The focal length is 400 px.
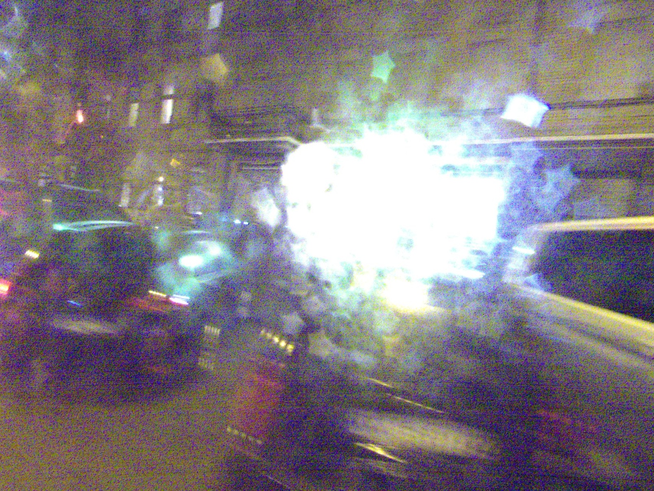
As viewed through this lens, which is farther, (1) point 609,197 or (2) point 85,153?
(2) point 85,153

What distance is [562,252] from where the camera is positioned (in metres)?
3.43

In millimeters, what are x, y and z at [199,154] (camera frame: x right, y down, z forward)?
(-5160, -3517, 16308)

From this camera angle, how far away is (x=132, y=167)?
18.6 metres

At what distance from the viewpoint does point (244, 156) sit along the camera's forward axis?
48.3ft

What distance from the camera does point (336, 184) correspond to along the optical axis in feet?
46.6

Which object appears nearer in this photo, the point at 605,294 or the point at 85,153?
the point at 605,294

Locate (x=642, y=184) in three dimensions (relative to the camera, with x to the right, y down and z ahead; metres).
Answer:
(6.94, -1.29, 9.06)

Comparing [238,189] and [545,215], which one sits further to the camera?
[238,189]

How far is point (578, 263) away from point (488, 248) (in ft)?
24.4

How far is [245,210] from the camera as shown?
1539cm

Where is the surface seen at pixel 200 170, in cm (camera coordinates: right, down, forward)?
(-522, -298, 1657)

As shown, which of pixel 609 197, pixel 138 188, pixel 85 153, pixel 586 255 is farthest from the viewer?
pixel 138 188

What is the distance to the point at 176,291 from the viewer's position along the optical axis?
3.26 metres

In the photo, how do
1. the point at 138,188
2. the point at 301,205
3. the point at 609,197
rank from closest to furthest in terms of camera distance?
the point at 609,197 → the point at 301,205 → the point at 138,188

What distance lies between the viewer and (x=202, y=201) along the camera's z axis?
628 inches

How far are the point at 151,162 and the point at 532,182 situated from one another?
50.0ft

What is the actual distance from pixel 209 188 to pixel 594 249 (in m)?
14.6

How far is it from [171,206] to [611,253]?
16610mm

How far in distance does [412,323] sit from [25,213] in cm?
495

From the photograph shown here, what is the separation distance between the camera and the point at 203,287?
4040 mm

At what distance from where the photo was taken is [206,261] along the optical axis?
14.4 ft

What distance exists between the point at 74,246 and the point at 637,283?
14.0ft
